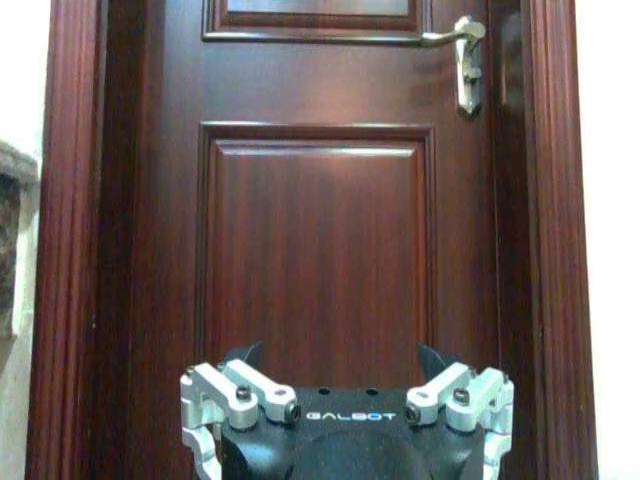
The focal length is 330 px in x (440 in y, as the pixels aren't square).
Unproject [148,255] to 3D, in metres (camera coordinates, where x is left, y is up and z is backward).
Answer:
(0.327, -0.016, -0.603)

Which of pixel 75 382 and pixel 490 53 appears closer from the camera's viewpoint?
pixel 75 382

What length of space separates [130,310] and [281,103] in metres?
0.400

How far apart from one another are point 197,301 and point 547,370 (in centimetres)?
59.2

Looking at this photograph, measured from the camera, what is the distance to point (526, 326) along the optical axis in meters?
0.532

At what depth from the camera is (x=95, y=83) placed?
0.512 metres

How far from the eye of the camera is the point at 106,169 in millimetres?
525

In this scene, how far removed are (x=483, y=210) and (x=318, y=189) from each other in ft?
1.049

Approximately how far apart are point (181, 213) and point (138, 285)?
0.409 ft

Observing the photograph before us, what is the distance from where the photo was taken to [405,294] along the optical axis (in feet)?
2.023

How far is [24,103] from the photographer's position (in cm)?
54.6

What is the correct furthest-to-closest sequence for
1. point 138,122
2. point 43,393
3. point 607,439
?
point 138,122
point 607,439
point 43,393

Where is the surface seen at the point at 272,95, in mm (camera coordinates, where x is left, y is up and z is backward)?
(101, 217, -632)

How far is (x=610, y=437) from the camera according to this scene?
20.06 inches

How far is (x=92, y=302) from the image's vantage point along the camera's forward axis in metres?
0.499

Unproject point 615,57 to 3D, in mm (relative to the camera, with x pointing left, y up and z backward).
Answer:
(-494, 238, -551)

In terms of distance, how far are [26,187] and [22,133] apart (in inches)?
3.89

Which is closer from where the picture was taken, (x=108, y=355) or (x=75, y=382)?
(x=75, y=382)

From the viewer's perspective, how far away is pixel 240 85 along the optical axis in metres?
0.632

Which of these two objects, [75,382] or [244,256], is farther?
[244,256]

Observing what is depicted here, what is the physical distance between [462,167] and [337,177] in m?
0.244

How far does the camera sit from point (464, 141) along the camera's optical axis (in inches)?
24.99

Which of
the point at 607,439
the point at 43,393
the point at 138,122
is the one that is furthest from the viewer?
the point at 138,122
